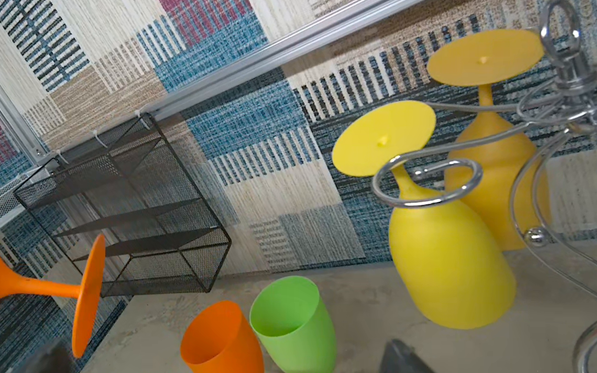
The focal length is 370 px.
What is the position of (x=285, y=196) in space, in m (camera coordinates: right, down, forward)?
(-0.031, 0.015, 0.695)

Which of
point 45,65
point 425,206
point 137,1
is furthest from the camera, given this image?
point 45,65

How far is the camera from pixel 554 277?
550 millimetres

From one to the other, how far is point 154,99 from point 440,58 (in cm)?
49.1

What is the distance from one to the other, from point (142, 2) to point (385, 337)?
0.59 meters

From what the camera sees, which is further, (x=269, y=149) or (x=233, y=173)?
(x=233, y=173)

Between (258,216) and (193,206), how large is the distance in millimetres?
134

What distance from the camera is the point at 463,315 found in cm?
33.3

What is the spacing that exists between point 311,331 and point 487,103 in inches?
10.04

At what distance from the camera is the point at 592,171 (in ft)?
1.83

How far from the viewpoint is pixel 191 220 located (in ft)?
2.50

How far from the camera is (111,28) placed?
0.57 m

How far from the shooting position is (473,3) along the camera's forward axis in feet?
1.56

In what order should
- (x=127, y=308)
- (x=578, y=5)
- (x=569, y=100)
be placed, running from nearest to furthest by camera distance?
(x=569, y=100)
(x=578, y=5)
(x=127, y=308)

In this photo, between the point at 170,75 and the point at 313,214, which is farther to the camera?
the point at 313,214

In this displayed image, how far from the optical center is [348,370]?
1.789 ft

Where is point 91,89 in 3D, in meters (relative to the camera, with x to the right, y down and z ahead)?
(-0.406, -0.177, 0.653)

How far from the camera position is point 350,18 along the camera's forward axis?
1.490ft

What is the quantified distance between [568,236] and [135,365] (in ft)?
2.43

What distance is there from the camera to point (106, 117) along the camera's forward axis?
0.69 meters

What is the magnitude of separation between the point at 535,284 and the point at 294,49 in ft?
1.36

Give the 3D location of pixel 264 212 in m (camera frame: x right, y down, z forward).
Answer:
(-0.071, 0.045, 0.726)

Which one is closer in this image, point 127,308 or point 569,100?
point 569,100
